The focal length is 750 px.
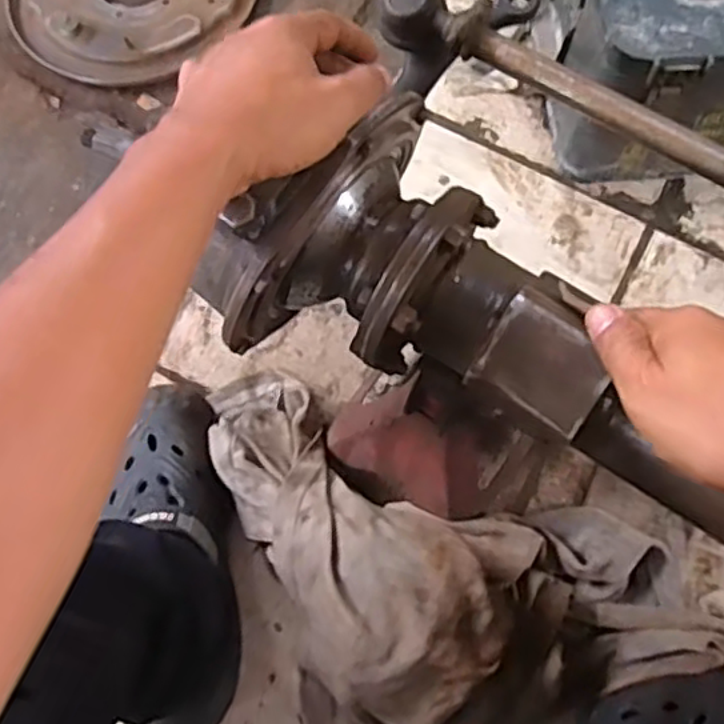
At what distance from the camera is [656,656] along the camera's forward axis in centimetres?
65.3

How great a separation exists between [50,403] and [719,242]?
75.6 centimetres

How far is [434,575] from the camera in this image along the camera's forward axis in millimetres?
608

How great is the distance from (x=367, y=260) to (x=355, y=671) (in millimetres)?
333

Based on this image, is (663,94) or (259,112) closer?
(259,112)

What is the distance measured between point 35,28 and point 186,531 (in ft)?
2.027

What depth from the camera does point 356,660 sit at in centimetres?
60.8

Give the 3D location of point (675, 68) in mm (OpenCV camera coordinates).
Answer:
(278, -259, 626)

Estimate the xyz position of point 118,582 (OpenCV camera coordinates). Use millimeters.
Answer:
(-151, 132, 505)

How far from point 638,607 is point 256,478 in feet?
1.139

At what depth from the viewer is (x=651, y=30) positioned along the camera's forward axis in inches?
24.54

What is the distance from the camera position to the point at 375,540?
2.063 ft

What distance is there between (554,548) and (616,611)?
0.072 meters

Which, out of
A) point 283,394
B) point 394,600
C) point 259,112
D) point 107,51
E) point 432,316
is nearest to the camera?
point 259,112

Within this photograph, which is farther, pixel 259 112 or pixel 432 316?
pixel 432 316

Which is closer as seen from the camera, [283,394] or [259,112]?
[259,112]

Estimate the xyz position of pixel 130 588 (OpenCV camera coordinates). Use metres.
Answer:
(-0.146, 0.138, 0.513)

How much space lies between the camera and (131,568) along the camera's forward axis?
519mm

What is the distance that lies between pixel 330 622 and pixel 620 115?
43.1cm

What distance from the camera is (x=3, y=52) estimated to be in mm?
846

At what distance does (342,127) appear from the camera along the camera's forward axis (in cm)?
35.3

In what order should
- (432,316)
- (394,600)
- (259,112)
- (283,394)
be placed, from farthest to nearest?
(283,394), (394,600), (432,316), (259,112)

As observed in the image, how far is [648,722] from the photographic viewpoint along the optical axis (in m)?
0.623
